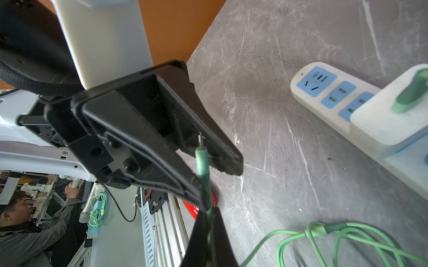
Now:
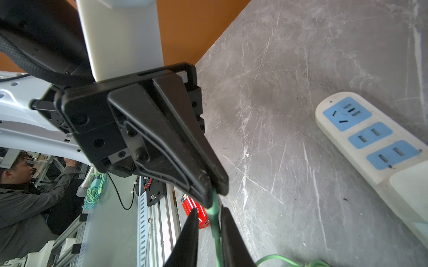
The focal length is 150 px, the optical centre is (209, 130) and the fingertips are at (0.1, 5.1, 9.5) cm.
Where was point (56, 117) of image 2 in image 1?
[45, 131]
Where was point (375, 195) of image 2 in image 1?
[354, 148]
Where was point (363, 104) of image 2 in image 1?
[329, 69]
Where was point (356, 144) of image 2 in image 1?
[328, 105]
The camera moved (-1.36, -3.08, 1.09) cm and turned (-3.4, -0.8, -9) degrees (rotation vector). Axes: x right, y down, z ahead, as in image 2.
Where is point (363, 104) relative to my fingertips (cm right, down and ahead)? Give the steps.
In image 1: (329, 69)
Lens distortion: small, but non-square pixels can throw off triangulation
Depth by eye ≈ 17.6 cm
Right of the camera ≈ 18.2 cm
Down from the camera ≈ -2.9 cm
Offset = (right, down, depth) - fingertips = (18.2, -2.9, 17.6) - (0.1, 5.1, 9.5) = (18.1, -8.0, 8.1) cm
Between the fingers? no
